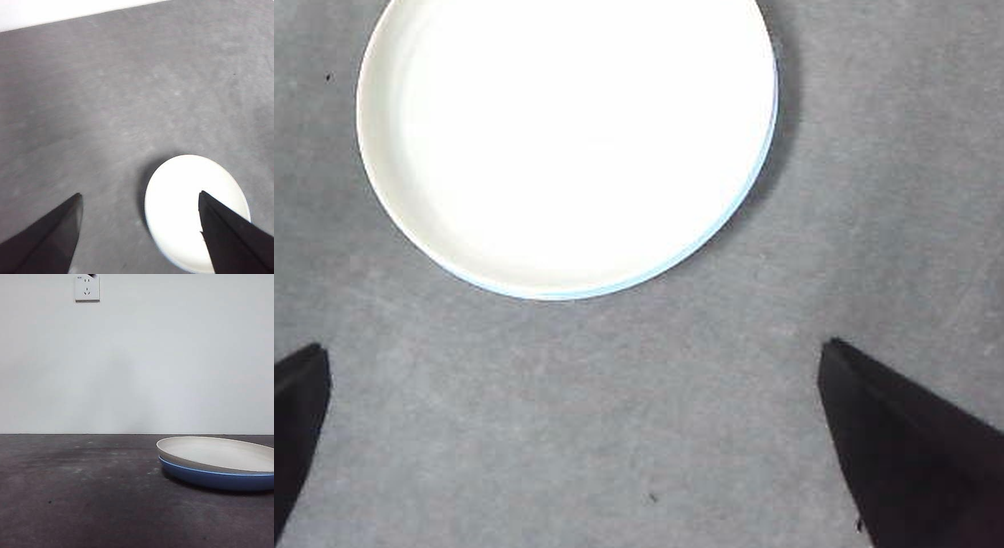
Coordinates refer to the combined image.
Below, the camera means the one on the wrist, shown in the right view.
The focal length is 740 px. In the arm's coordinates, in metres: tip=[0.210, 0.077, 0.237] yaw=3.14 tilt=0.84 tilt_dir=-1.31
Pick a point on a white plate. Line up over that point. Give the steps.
White plate: at (565, 93)
Spot straight below the gripper: (711, 467)
Gap right in the picture ≈ -0.060 m
Gap up in the picture ≈ 0.181 m
Picture right, in the arm's axes = (cos(yaw), sin(yaw)) = (cos(3.14), sin(3.14)) = (-1.000, 0.002)
Picture up, in the arm's axes = (-sin(yaw), cos(yaw)) = (-0.002, -1.000)
Move = gap right * picture right + gap up * picture up = -0.060 * (-1.000, 0.002) + 0.181 * (-0.002, -1.000) = (0.060, -0.181) m
New position = tip + move = (0.210, 0.077) + (0.060, -0.181) = (0.270, -0.104) m
Distance to move = sqrt(0.060^2 + (-0.181)^2) = 0.191 m
Lined up to begin with (within 0.02 m)? 0.191 >= 0.02, so no
